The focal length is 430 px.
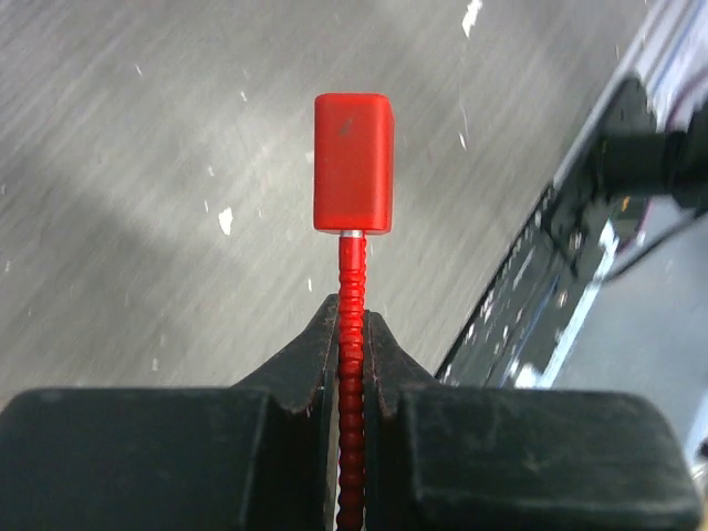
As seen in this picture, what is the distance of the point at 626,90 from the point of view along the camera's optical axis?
0.420 m

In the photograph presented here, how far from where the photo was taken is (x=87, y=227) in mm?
202

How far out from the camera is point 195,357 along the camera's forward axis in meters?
0.233

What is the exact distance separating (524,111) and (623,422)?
0.370 metres

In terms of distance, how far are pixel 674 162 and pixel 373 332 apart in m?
0.350

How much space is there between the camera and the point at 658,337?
51.2 cm

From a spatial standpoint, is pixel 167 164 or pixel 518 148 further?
pixel 518 148

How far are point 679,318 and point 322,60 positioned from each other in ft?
1.777

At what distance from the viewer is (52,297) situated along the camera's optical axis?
0.646 feet

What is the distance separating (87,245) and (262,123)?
0.109 meters

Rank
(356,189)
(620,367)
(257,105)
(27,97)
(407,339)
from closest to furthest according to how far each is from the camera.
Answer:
(356,189), (27,97), (257,105), (407,339), (620,367)

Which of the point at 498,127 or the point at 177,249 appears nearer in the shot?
the point at 177,249

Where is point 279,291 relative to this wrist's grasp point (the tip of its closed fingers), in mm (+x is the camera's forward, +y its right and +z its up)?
(106, -42, 3)

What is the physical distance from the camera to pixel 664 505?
1.18 inches

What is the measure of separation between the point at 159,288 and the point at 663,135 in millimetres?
401

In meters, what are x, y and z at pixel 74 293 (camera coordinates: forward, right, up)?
(0.201, -0.131, -0.012)

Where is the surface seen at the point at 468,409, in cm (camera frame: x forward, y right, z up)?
(3.4, 0.9, -1.1)

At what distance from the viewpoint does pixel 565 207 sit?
38.3 centimetres

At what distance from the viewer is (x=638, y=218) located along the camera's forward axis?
45.5cm

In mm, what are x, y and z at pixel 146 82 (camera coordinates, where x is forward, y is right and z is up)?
(209, -101, 90)

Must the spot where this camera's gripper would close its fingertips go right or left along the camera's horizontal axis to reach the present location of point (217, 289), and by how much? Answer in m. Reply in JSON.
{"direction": "left", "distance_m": 0.072}

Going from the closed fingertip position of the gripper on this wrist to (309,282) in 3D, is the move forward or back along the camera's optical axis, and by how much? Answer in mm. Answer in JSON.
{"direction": "forward", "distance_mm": 115}

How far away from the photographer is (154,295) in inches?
8.65

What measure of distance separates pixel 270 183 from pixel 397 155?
0.304 ft

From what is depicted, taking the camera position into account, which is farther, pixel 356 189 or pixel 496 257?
pixel 496 257

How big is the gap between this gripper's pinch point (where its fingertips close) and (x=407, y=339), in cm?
16.9

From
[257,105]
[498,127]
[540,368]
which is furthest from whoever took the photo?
[540,368]
